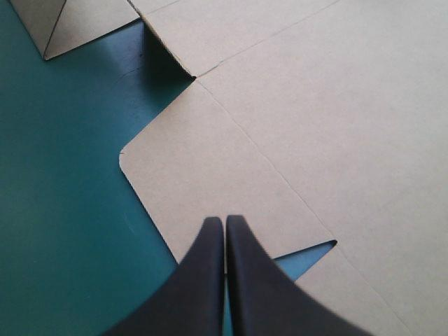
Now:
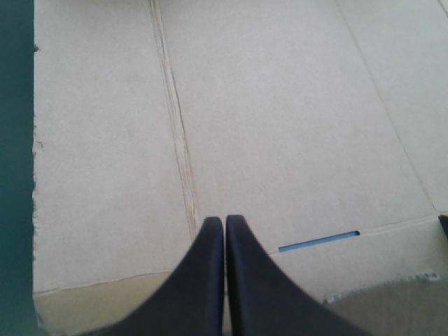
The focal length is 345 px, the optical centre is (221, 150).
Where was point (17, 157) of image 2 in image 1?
out of view
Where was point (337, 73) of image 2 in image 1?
[295, 62]
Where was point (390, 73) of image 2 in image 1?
[343, 57]
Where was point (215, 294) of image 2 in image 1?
on the gripper
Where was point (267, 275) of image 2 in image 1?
on the gripper
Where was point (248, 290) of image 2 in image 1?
on the gripper
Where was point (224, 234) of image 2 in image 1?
on the gripper
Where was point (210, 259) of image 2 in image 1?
on the gripper
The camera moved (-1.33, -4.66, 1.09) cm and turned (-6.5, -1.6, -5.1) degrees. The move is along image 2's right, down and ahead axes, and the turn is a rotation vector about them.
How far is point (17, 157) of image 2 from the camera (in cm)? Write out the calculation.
Same point in image 1: out of view, so can't triangulate
Estimated depth ~ 27.4 cm
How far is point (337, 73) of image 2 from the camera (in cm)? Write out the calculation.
Same point in image 1: (295, 62)
Lens distortion: small
Corrected for the turn = (295, 62) rotated by (6.5, 1.6, 5.1) degrees = (318, 26)
Shift in y = 26 - 73 = -47 px
Pixels from centre = 26 - 150 = -124 px
Depth = (focal length * move down - pixels from centre * move ahead) / shift = (345 * (-4.66) - (-124) * 1.09) / (-47) = (-1607.7 - (-135.16)) / (-47) = -1472.54 / (-47) = 31.3 cm
